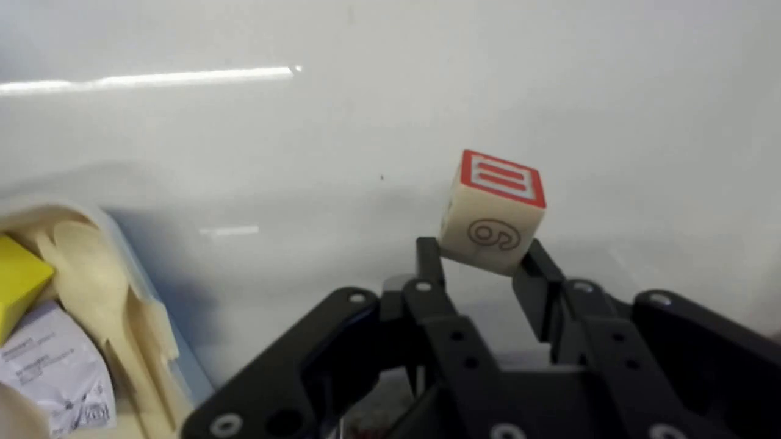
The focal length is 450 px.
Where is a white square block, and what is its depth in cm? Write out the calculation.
Location: (493, 214)
Edges: (477, 267), (510, 161)
Apparent size = √((510 − 477)² + (267 − 161)²) = 111 px
True size ≈ 3.9 cm
Distance from the camera = focal length × true size ÷ apparent size = 450 × 3.9 ÷ 111 = 15.8 cm
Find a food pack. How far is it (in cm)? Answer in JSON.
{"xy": [61, 374], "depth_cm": 24.5}
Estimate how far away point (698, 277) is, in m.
0.26
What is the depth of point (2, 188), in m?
0.21
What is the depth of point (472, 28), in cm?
19.7
